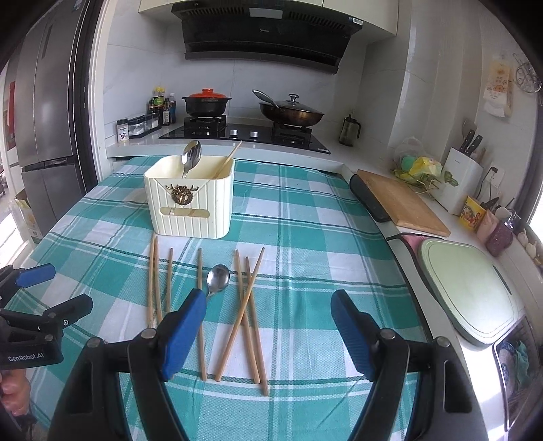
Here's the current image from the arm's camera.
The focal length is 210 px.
How far into the scene is pixel (x=332, y=234), counting from the camera, in millimeters? Leave out the unit. 454
What's the distance from my viewpoint to pixel (x=390, y=351), in millimeters? Leave out the unit. 59
Pick the nearer of pixel (x=356, y=220) and pixel (x=279, y=389). pixel (x=279, y=389)
